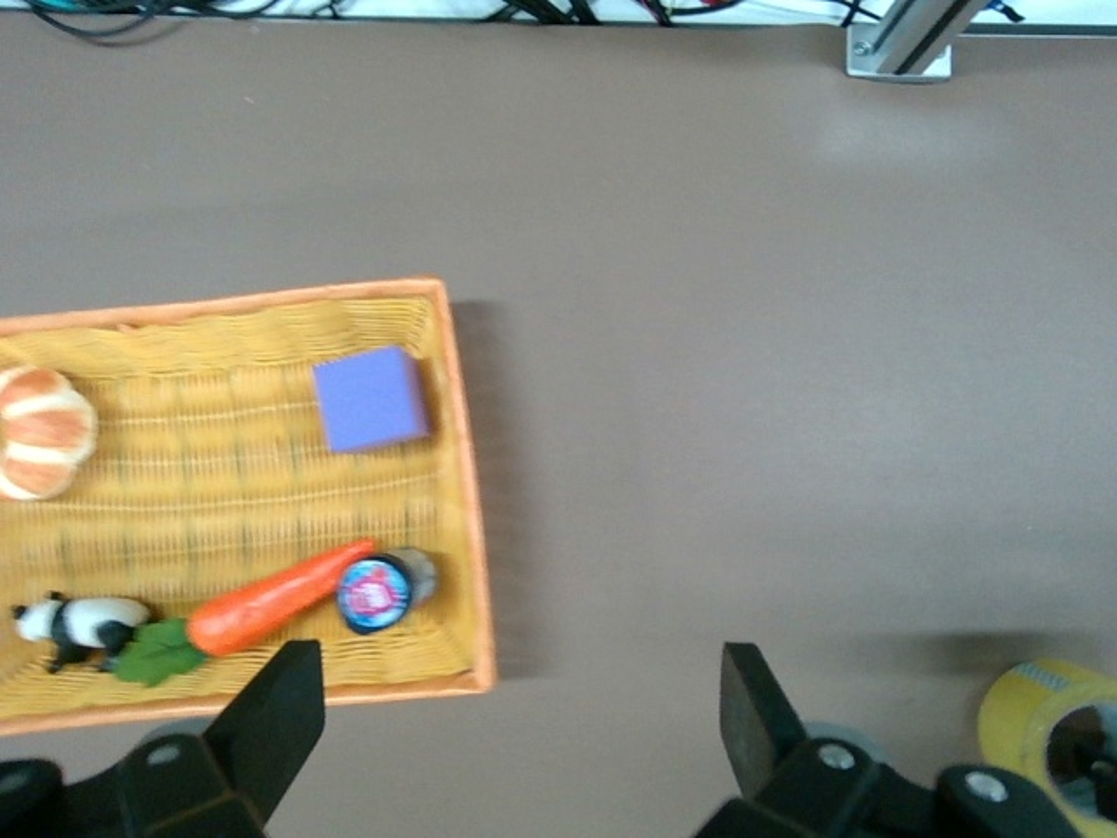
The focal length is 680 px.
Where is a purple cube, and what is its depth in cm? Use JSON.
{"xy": [370, 391], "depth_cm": 45.5}
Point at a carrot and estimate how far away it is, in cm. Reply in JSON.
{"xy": [234, 620], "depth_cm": 47.3}
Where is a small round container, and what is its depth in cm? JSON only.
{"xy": [381, 585], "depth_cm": 42.5}
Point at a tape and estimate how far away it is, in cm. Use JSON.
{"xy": [1044, 706], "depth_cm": 45.2}
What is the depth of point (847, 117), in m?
0.53
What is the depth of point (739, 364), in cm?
52.1
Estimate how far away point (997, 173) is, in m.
0.53
